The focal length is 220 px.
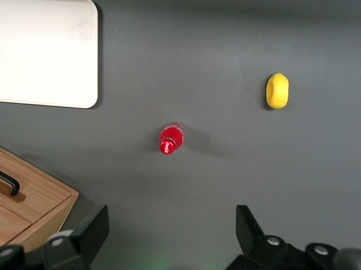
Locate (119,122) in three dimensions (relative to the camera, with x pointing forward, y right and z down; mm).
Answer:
(591, -173, -37)

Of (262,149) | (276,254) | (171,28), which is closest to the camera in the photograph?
(276,254)

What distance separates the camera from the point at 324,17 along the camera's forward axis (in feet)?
1.714

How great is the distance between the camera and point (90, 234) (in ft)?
0.371

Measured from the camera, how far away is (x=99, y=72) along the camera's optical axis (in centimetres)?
56.8

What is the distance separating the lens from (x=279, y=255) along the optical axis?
0.088m

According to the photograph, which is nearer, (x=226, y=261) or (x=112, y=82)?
(x=112, y=82)

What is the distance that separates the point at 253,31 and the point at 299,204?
1.602 feet

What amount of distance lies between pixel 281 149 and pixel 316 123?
0.360 feet

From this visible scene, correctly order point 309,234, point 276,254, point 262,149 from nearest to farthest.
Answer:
point 276,254
point 262,149
point 309,234

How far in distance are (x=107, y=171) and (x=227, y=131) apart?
35.8cm

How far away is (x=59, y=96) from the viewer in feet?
1.913

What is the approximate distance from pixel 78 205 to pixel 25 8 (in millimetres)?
549

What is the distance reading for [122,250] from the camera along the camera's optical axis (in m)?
0.666

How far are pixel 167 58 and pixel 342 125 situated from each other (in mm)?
493

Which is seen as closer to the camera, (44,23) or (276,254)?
(276,254)

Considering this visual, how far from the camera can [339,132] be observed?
1.873 ft

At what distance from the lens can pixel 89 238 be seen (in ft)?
0.369

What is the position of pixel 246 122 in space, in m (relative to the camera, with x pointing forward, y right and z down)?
(0.577, 0.169, -0.033)

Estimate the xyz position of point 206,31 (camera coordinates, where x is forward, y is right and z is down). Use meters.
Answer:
(0.539, 0.059, -0.260)

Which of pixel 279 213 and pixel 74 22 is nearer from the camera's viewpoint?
pixel 74 22

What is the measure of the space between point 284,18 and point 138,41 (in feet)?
1.198

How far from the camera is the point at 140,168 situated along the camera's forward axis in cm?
61.3
